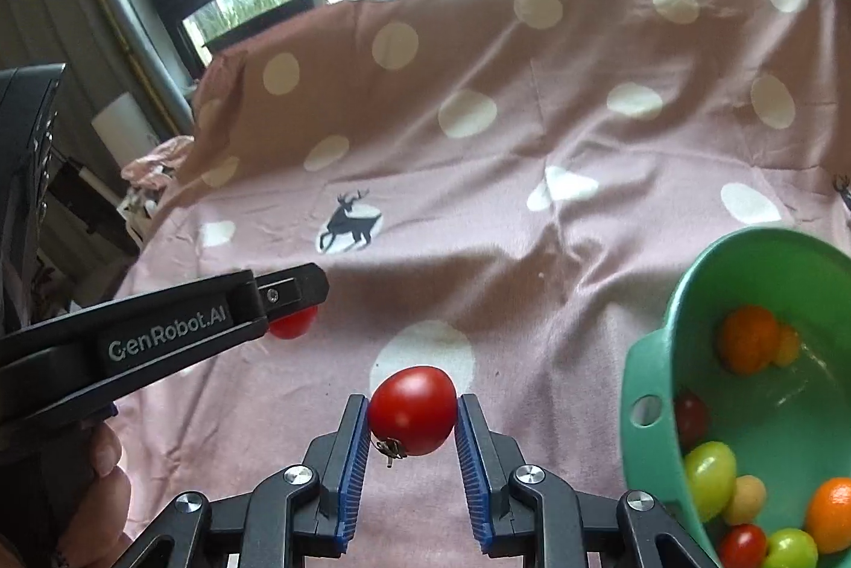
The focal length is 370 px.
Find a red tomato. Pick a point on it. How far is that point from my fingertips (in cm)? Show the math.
Where the fingertips would meet: at (416, 412), depth ≈ 12.9 cm
Red tomato: at (413, 408), depth ≈ 11.0 cm
Forward = object depth - fingertip depth = 11.0 - 12.9 = -1.9 cm
Right of the fingertips ≈ -0.1 cm
Down from the fingertips ≈ -0.7 cm
Straight-line distance = √(forward² + right² + down²) = √((-1.9)² + (-0.1)² + (-0.7)²) = 2.0 cm
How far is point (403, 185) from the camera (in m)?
0.368
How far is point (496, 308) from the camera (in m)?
0.233
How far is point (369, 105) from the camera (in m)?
0.457
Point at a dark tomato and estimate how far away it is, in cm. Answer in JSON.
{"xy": [295, 322], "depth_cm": 15.2}
